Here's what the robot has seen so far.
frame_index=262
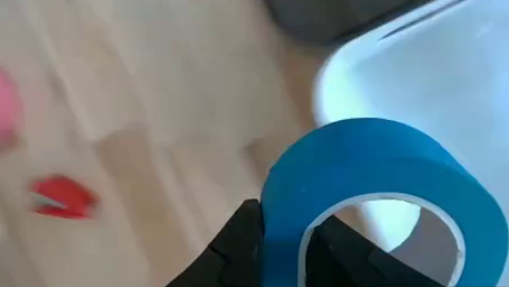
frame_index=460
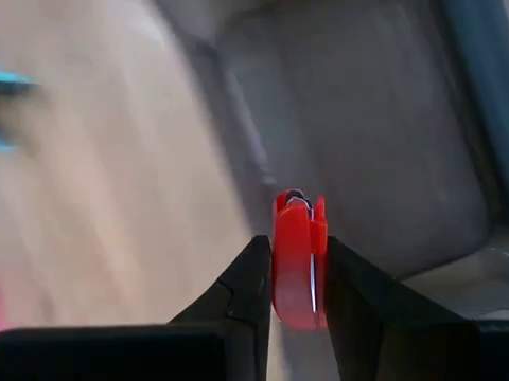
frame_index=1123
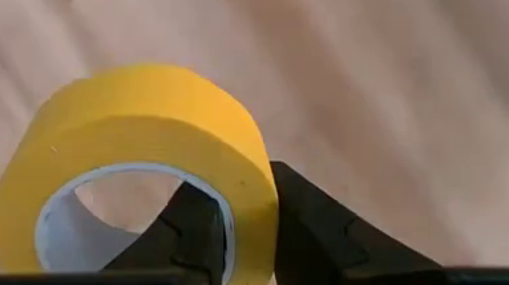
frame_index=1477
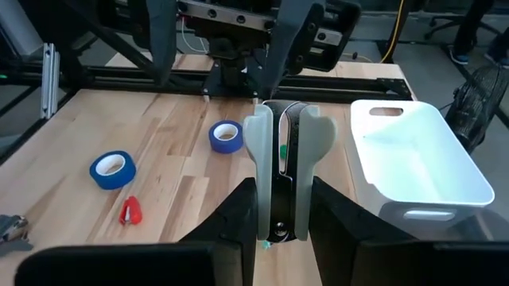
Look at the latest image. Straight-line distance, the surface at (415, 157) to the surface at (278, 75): 0.41 meters.
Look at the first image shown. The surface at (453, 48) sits 0.22 meters from the camera.
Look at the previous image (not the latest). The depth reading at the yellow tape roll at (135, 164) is 0.08 meters.
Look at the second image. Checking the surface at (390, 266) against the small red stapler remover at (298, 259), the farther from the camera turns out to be the surface at (390, 266).
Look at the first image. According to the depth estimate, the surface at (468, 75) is 0.22 meters from the camera.
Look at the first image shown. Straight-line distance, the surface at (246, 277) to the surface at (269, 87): 0.18 meters.
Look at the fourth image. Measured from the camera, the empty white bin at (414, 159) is 0.44 meters away.
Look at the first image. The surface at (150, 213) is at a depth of 0.24 meters.
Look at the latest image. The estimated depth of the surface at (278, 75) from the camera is 0.14 meters.
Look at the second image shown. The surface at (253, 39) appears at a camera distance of 0.19 meters.
